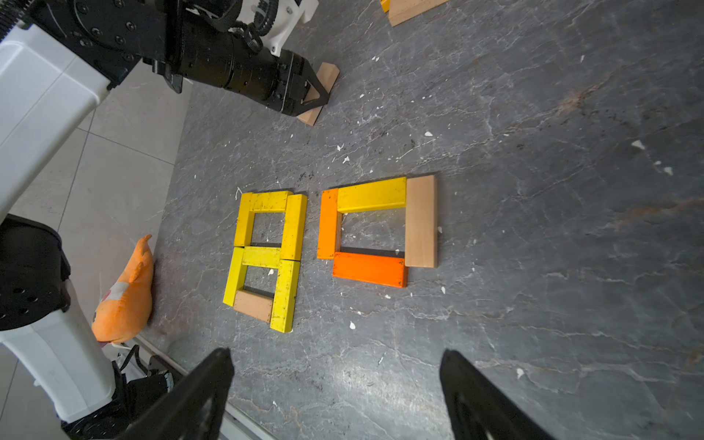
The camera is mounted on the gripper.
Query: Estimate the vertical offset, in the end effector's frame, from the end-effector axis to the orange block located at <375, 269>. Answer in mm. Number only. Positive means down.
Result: 81
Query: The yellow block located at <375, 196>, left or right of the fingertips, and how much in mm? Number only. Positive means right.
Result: 40
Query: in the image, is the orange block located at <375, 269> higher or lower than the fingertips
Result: higher
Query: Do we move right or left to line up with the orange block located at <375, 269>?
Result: right
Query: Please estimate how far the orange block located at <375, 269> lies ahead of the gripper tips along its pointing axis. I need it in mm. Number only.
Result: 161
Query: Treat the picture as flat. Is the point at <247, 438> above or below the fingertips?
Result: below
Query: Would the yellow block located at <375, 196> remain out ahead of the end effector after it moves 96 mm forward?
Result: yes
